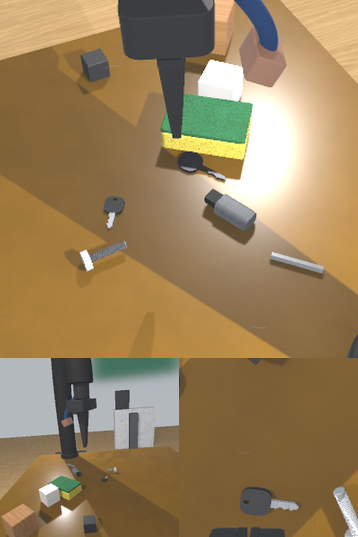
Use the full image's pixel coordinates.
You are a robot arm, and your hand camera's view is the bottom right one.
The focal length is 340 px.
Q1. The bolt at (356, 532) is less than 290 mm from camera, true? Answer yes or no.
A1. yes

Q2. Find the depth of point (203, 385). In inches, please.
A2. 7.7 in

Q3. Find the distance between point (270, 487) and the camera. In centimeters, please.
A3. 22.2 cm

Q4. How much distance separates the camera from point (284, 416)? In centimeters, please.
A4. 20.1 cm

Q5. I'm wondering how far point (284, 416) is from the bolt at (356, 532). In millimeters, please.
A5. 90 mm

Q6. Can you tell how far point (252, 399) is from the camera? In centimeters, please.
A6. 19.8 cm

